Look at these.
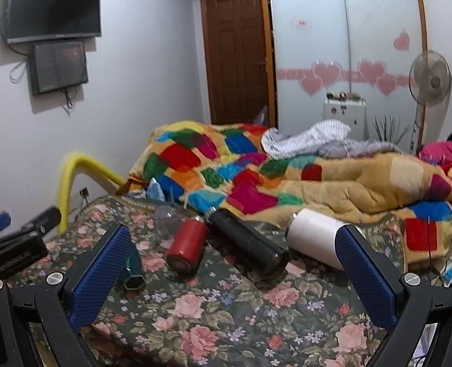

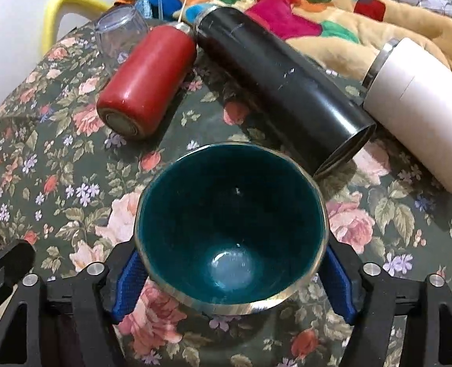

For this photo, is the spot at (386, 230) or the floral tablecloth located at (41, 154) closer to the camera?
the spot at (386, 230)
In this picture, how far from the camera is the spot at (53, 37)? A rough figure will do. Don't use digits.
eighty-four centimetres
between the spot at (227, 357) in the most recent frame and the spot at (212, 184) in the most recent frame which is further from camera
the spot at (227, 357) in the most recent frame
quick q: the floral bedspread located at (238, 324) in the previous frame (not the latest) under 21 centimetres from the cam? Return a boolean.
false
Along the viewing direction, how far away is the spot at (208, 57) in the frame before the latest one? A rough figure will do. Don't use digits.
two hundred eighty centimetres
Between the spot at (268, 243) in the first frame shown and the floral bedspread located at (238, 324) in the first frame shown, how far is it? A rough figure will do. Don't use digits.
fifteen centimetres
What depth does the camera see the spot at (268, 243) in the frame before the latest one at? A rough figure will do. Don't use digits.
forty-three centimetres
